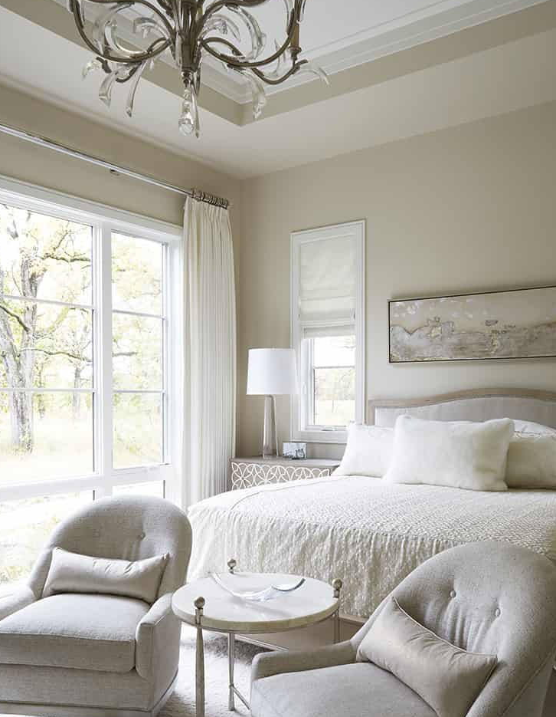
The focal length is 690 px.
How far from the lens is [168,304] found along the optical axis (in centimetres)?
523

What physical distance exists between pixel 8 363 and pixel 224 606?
2.56m

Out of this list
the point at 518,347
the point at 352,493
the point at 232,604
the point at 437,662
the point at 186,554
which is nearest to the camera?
the point at 437,662

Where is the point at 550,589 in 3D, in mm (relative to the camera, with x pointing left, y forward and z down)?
(-683, 1703, 578)

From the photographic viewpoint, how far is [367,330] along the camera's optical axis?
16.5ft

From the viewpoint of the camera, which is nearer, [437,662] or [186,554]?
[437,662]

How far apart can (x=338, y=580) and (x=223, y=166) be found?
3822 millimetres

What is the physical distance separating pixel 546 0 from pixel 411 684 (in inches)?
125

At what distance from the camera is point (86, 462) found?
182 inches

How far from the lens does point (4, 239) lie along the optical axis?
13.8 feet

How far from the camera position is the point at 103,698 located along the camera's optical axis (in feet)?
7.69

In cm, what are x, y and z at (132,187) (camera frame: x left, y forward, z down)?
(101, 482, -118)

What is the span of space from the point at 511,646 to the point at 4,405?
3.37 metres

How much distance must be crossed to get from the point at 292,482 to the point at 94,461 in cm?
147

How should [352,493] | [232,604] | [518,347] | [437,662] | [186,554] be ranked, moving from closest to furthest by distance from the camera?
[437,662] < [232,604] < [186,554] < [352,493] < [518,347]

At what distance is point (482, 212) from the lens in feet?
14.8

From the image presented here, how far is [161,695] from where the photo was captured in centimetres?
247

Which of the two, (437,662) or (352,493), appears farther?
(352,493)

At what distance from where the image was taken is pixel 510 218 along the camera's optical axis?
441 cm

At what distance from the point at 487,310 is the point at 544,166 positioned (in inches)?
37.4

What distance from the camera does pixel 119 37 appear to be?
3809 millimetres

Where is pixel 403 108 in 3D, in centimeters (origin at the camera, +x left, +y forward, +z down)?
(-79, 432, -156)

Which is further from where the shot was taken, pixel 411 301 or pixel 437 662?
pixel 411 301
